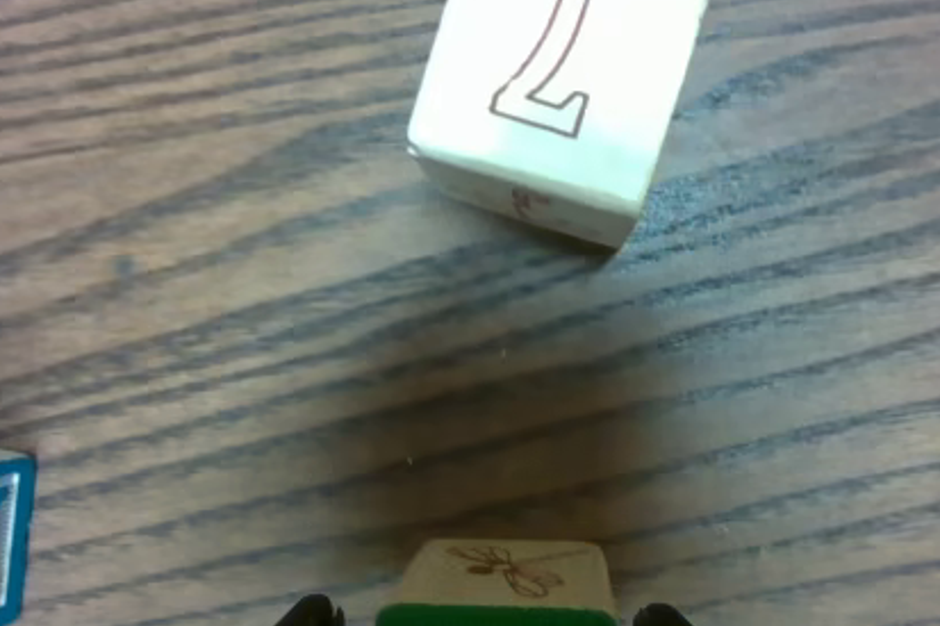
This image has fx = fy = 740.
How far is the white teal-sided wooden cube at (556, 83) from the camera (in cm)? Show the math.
Real size ≈ 3.0 cm
Endpoints: (433, 45), (669, 119)
Size in pixels = √((669 - 433)² + (119 - 45)²) = 247 px
Depth = focal length × real size / size in pixels = 740 × 3.0 / 247 = 9.0 cm
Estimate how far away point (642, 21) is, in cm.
8.8
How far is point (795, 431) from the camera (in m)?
0.117
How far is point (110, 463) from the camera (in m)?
0.126
